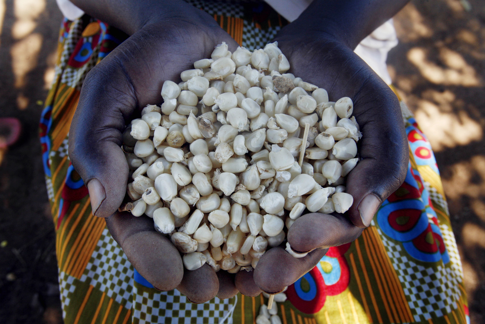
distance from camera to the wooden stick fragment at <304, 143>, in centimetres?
Roughly 21.6 centimetres
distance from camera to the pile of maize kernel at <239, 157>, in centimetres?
Roughly 22.7 centimetres
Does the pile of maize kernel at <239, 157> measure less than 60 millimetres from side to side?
No
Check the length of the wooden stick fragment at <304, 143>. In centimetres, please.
Roughly 2.3 centimetres
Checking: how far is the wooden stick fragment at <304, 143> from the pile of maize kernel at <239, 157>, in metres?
Roughly 0.037 metres
